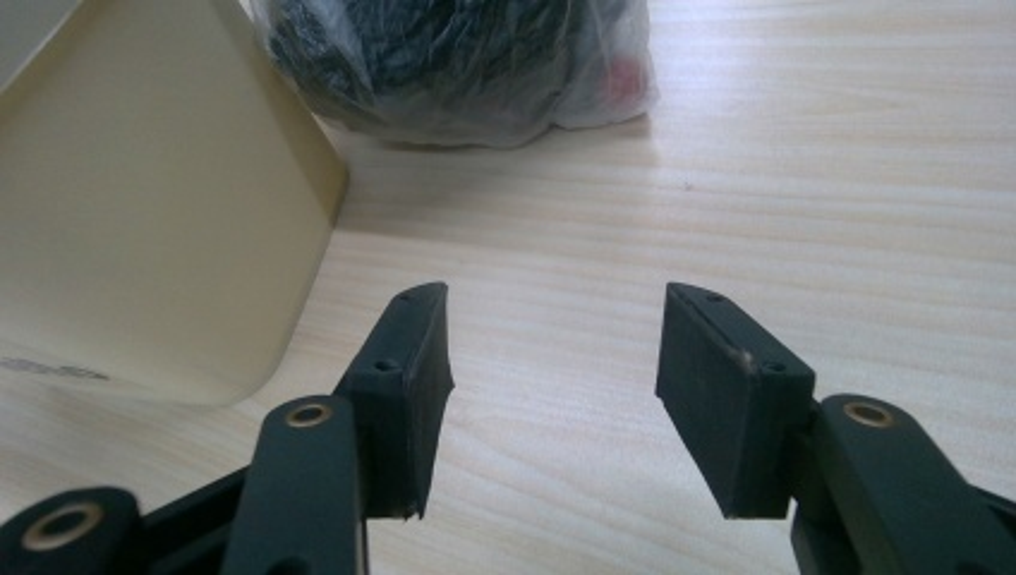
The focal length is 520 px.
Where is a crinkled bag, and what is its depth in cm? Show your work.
Pixel: (449, 73)
Edge pixels: (283, 73), (650, 73)
Size in pixels = 650 − 283 = 367 px
Physical size ≈ 14.6 cm
Distance from the camera = focal length × physical size ÷ size in pixels = 520 × 14.6 ÷ 367 = 20.7 cm
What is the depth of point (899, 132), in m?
0.21
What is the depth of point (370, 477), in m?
0.07
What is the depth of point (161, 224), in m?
0.17
